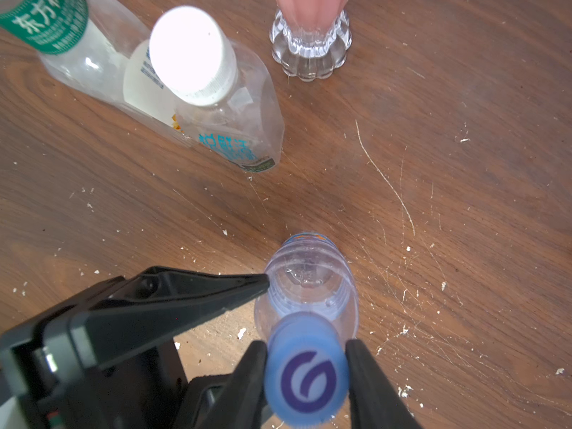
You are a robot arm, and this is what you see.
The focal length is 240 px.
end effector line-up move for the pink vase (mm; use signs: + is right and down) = (+10, -132)
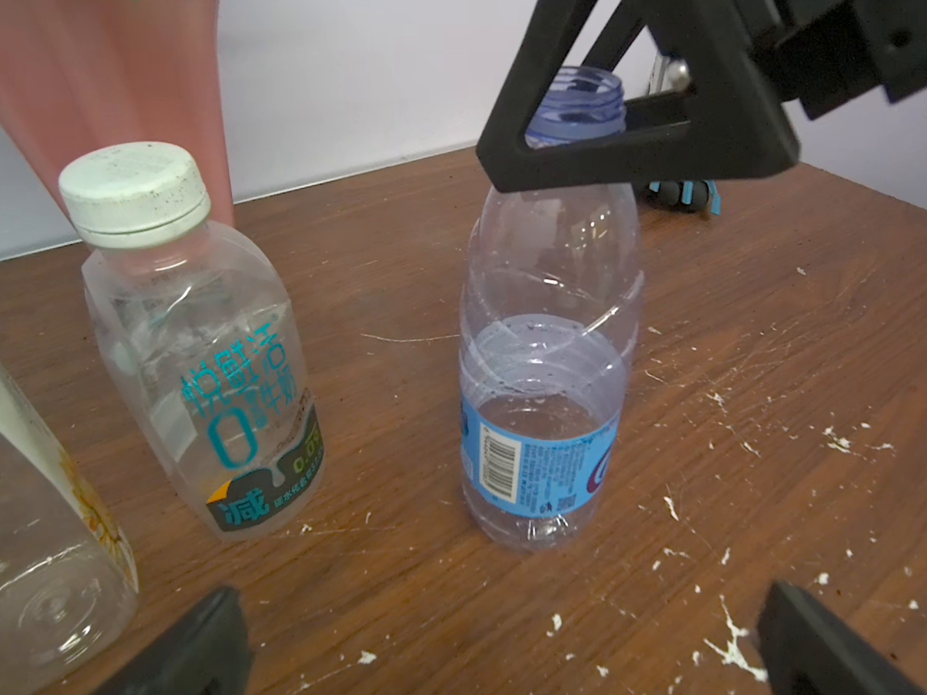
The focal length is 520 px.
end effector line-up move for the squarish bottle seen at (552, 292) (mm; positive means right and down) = (+19, -16)
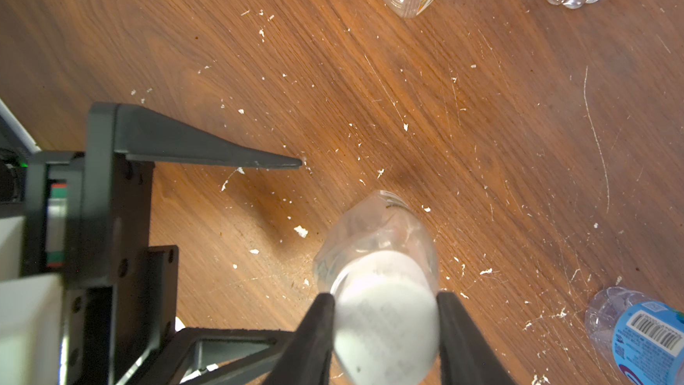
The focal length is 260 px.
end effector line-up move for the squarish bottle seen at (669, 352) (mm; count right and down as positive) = (+219, +120)
